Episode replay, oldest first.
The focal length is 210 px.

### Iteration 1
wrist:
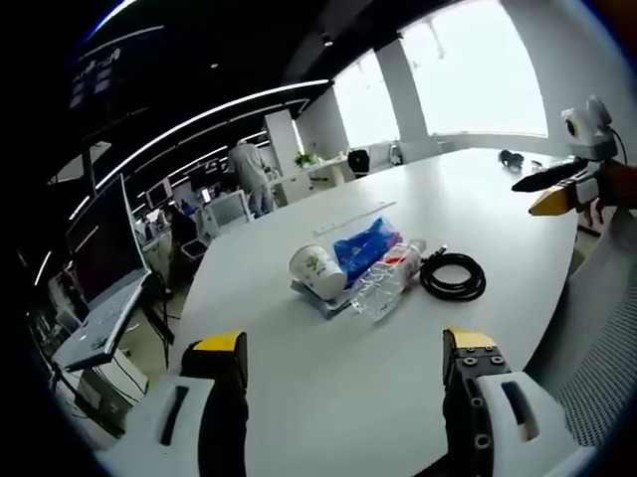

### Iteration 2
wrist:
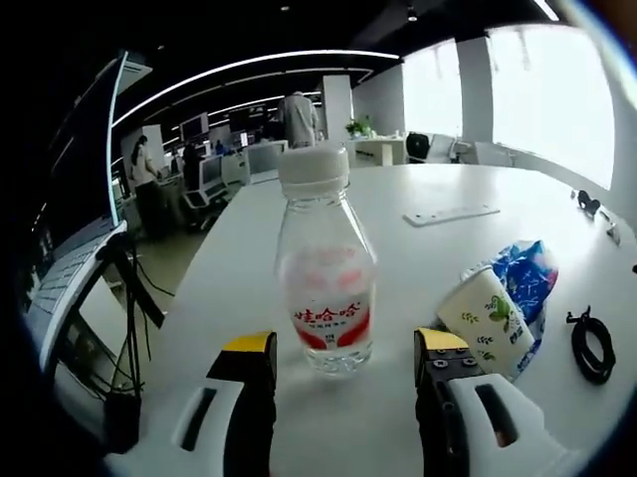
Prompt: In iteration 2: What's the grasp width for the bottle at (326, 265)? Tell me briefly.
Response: Around 5.1 centimetres, I'd say.

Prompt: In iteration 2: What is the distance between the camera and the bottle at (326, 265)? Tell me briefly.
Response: That's 9.7 centimetres.

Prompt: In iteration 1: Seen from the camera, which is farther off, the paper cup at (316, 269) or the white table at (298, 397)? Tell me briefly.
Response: The farther one is the paper cup.

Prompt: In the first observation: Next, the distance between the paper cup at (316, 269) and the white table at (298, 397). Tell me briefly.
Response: roughly 18.9 centimetres

